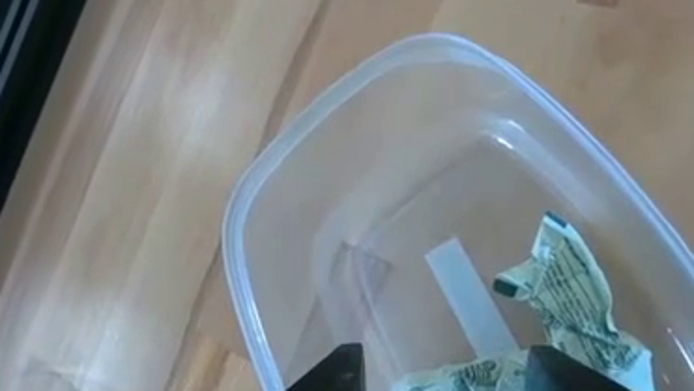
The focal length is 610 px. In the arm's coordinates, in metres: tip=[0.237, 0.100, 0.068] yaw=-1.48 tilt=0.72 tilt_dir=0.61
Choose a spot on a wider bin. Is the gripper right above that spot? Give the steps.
Wider bin: at (431, 156)
Spot straight below the gripper: (513, 387)
Error right in the image ≈ -0.024 m
Error up in the image ≈ 0.072 m
Image right, in the arm's axes = (cos(yaw), sin(yaw)) = (cos(-1.48), sin(-1.48)) = (0.091, -0.996)
Image up, in the arm's axes = (-sin(yaw), cos(yaw)) = (0.996, 0.091)
Move = error right · image right + error up · image up = -0.024 · (0.091, -0.996) + 0.072 · (0.996, 0.091) = (0.070, 0.030) m
New position = tip + move = (0.237, 0.100) + (0.070, 0.030) = (0.307, 0.130) m
Length of the move = √(0.070² + 0.030²) = 0.076 m
Lined up (within 0.02 m)? 0.076 ≥ 0.02, so no
